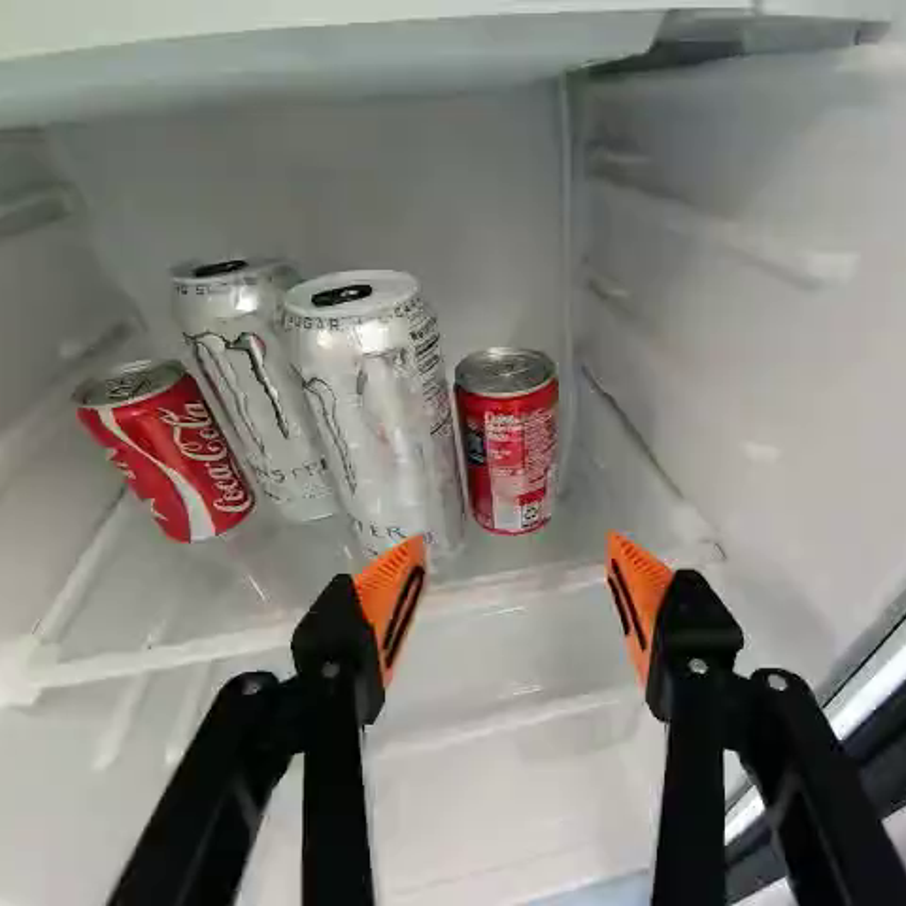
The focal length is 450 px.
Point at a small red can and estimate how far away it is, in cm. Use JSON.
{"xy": [504, 385], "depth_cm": 23.2}
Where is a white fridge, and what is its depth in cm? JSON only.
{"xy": [789, 234], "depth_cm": 18.4}
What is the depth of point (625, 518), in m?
0.381
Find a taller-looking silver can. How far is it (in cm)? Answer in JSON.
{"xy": [361, 329], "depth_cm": 17.3}
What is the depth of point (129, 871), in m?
0.077
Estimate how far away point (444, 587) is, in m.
0.257
